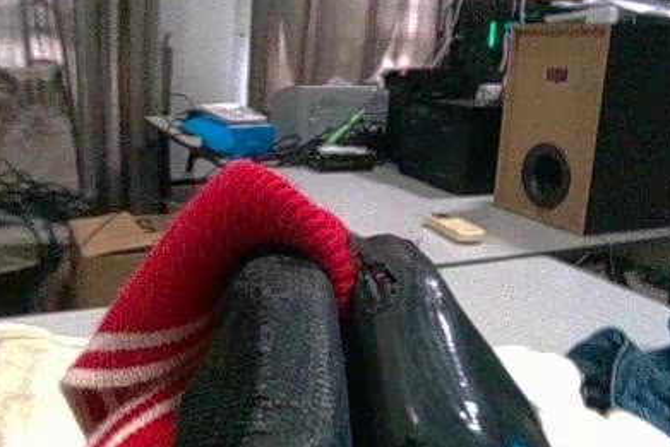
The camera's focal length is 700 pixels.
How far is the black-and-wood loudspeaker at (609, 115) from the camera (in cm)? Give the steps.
Physical size ≈ 32.5 cm
Edge pixels: (594, 234), (622, 23)
Size in pixels = √((622 - 594)² + (234 - 23)²) = 213 px
Distance from the camera = focal length · physical size / size in pixels = 700 · 32.5 / 213 = 106.8 cm
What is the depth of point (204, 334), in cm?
9.1
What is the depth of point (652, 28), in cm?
103.7
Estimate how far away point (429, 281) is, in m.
0.081
